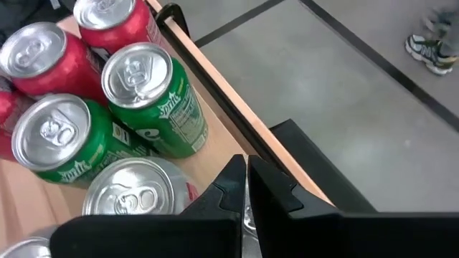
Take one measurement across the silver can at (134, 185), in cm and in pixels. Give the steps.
Actual size ≈ 6.2 cm
Edges: (90, 185), (193, 185)
Size in the image = 193 − 90 = 103 px
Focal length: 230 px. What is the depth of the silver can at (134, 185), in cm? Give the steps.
Distance from the camera = focal length × actual size ÷ size in the image = 230 × 6.2 ÷ 103 = 13.8 cm
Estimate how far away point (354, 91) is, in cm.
138.2
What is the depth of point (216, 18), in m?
1.72
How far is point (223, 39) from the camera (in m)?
1.64
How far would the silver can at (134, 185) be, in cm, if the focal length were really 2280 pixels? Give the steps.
Distance from the camera = focal length × actual size ÷ size in the image = 2280 × 6.2 ÷ 103 = 137.2 cm
